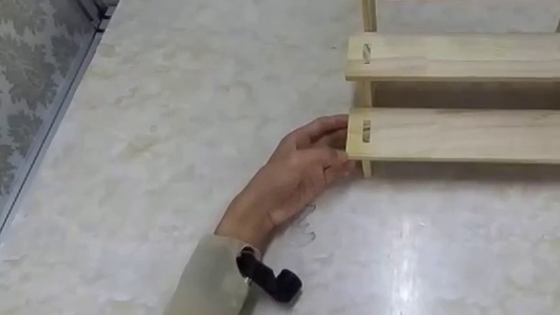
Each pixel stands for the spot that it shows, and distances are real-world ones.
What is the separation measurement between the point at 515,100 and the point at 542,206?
0.148m

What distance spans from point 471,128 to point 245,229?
0.885ft

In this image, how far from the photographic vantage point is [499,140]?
52.5 cm

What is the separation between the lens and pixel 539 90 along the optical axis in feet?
1.957

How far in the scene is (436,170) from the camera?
22.80 inches

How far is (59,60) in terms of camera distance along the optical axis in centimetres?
83.5

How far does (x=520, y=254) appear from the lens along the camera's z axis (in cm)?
51.0

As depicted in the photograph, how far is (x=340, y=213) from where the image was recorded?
0.581 m

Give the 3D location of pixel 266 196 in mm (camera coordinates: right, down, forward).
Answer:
(-13, 40, 541)

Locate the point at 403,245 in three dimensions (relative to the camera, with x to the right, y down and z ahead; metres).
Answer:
(0.137, 0.098, 0.547)

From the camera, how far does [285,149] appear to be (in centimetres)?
57.3

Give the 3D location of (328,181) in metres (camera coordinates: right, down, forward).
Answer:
(0.057, 0.029, 0.592)

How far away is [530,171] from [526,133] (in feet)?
0.194

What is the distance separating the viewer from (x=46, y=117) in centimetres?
80.9

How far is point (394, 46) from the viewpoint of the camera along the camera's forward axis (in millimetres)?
542
